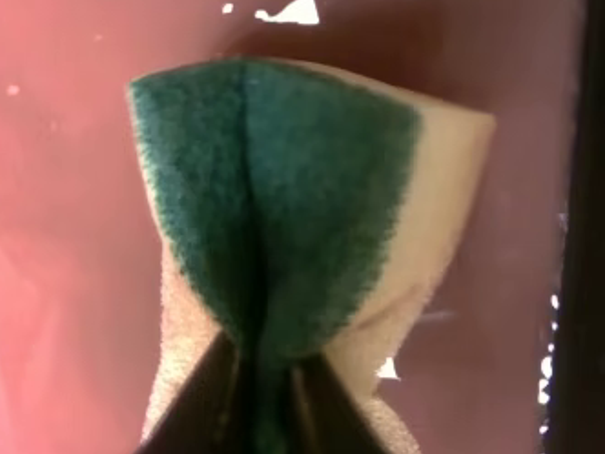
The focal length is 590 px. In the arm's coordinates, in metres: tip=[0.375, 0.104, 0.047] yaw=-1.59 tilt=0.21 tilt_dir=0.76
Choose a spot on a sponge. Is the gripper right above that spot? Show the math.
Sponge: pixel (338, 228)
Where the gripper would land: (261, 362)
Error right in the picture ≈ 0.012 m
Error up in the picture ≈ 0.024 m
Picture right, in the arm's axes = (cos(yaw), sin(yaw)) = (cos(-1.59), sin(-1.59)) = (-0.019, -1.000)
Picture up, in the arm's axes = (-sin(yaw), cos(yaw)) = (1.000, -0.019)
Move = error right · picture right + error up · picture up = 0.012 · (-0.019, -1.000) + 0.024 · (1.000, -0.019) = (0.024, -0.012) m
Goal = tip + move = (0.375, 0.104) + (0.024, -0.012) = (0.399, 0.092) m
Distance to move = √(0.024² + (-0.012)²) = 0.027 m
Lined up (within 0.02 m)? 0.027 ≥ 0.02, so no
